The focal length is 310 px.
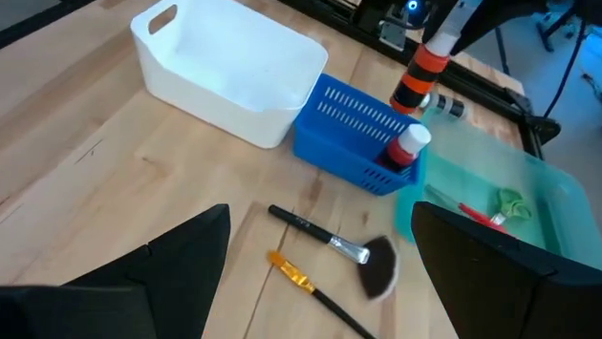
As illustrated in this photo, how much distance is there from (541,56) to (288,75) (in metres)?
4.000

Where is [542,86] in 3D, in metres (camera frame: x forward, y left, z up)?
(2.887, -2.260, 0.778)

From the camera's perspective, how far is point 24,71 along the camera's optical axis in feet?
1.078

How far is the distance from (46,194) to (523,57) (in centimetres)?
394.8

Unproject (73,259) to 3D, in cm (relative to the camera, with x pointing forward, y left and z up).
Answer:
(25.0, 18.5, -7.3)

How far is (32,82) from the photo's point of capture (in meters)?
0.324

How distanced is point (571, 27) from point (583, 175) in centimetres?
257.0

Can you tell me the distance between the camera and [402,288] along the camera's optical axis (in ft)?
1.093

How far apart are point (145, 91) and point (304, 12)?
35.4cm

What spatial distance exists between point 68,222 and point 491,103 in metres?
0.688

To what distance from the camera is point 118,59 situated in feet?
1.240

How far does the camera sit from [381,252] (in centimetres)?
34.1

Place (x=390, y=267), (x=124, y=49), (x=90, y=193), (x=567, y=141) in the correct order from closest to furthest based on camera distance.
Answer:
1. (x=90, y=193)
2. (x=390, y=267)
3. (x=124, y=49)
4. (x=567, y=141)

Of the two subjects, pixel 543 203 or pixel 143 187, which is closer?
pixel 143 187

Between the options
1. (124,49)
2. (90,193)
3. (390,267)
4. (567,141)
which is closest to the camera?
(90,193)

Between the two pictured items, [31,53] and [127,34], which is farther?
[127,34]

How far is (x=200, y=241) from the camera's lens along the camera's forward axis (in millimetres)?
81

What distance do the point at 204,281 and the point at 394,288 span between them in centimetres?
29.1

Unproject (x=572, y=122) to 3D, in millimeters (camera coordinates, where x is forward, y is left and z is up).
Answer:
(2705, -2382, 410)

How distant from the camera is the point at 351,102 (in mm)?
420

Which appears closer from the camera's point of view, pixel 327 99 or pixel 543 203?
pixel 327 99

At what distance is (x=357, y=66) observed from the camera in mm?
544

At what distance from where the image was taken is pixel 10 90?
0.312 m
